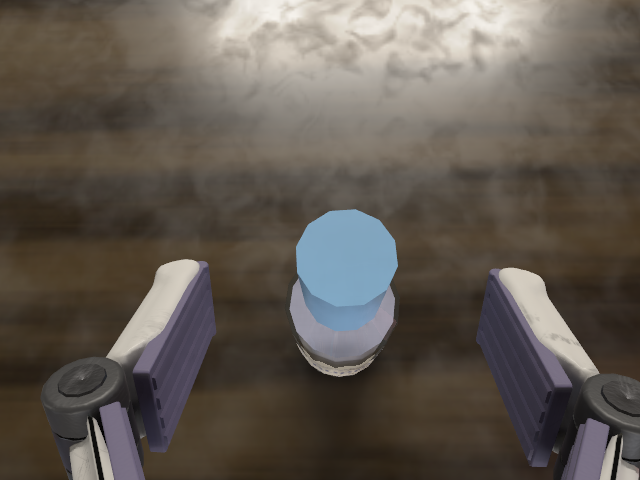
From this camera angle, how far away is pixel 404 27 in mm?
385

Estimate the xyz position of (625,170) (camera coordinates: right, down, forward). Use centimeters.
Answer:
(21.0, -4.8, 34.1)

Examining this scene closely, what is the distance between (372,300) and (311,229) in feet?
0.093

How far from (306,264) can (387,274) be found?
0.024 metres

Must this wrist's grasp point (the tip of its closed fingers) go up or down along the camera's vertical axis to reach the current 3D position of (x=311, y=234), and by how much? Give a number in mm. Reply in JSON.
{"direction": "up", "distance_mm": 22}

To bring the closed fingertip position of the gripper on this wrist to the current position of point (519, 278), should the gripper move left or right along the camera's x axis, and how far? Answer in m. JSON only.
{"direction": "right", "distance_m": 0.044}

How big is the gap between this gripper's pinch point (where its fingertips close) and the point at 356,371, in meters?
0.141

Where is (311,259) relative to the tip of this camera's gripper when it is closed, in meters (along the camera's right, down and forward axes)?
(-0.010, -0.015, 0.014)

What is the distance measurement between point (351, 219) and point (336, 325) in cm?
4.4

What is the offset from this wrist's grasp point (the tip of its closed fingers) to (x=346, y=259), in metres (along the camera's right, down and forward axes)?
(0.001, -0.015, 0.014)

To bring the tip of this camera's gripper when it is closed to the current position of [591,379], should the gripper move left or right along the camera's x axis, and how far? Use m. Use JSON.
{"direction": "right", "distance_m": 0.045}

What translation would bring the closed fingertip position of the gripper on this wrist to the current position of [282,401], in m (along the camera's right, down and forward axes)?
(-0.030, 0.076, 0.163)

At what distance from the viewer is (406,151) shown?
0.350 m

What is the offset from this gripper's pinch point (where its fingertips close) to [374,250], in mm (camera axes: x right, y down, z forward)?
(9, -18, 14)

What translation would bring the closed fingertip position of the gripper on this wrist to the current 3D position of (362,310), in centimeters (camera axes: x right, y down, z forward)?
(0.6, 0.1, 1.7)

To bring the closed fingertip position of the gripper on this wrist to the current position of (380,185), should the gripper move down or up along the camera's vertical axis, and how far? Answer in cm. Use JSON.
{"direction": "up", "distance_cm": 5.8}

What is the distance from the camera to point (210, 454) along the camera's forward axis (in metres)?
0.289

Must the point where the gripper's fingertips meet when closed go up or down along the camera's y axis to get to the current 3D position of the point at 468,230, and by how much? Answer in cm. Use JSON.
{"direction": "up", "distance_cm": 2.7}

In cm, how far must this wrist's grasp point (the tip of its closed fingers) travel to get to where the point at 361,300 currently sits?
1.1

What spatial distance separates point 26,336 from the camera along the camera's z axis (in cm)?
31.4
